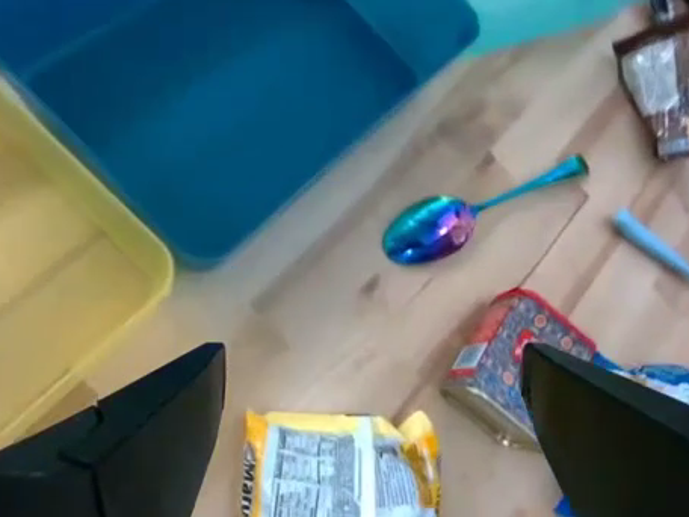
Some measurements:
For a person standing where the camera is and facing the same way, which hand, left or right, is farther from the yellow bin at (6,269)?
Right.
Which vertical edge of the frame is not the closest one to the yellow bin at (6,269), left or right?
Right.
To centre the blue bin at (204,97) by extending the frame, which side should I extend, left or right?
Left.
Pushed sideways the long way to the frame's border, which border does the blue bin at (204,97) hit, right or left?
Right.
